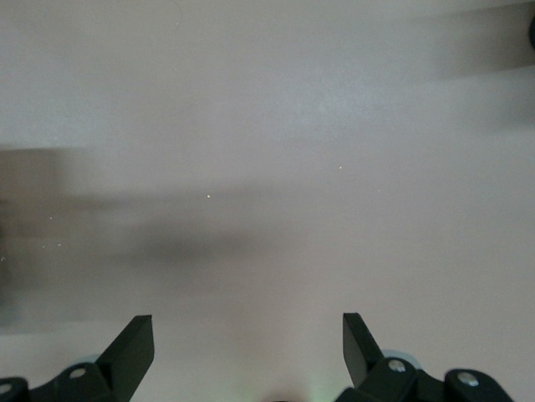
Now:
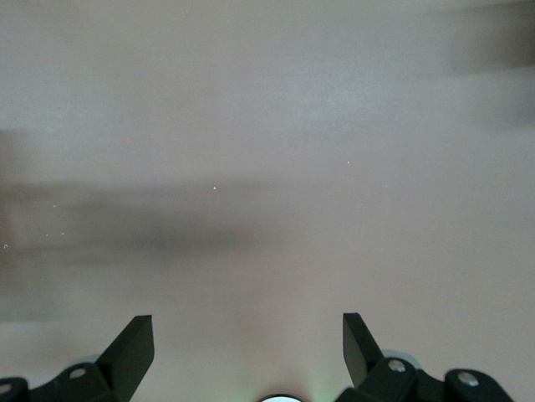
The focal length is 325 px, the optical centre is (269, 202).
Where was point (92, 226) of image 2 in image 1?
[89, 237]
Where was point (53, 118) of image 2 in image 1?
[48, 131]
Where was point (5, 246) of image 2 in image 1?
[3, 259]
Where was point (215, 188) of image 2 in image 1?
[209, 196]
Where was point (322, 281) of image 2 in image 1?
[318, 286]
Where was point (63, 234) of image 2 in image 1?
[60, 245]
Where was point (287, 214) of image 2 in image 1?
[282, 220]
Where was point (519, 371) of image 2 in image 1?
[519, 372]
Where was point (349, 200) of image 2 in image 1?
[342, 205]
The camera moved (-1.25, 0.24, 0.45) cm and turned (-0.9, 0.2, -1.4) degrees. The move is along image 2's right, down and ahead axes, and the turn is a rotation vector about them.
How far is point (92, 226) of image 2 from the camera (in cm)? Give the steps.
In image 1: (89, 237)
Lens distortion: small
Without the rotation = (89, 237) rotated by (0.9, -0.2, 1.4) degrees = (87, 227)
Parallax in x = 87 - 92 = -5 px, too small to triangulate
Depth by eye: about 62.3 cm
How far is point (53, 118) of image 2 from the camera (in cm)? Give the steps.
In image 1: (48, 131)
Lens distortion: small
Without the rotation = (48, 131) rotated by (0.9, -0.2, 1.4) degrees = (47, 120)
Parallax in x = 47 - 53 = -6 px, too small to triangulate
Depth by eye: about 58.0 cm
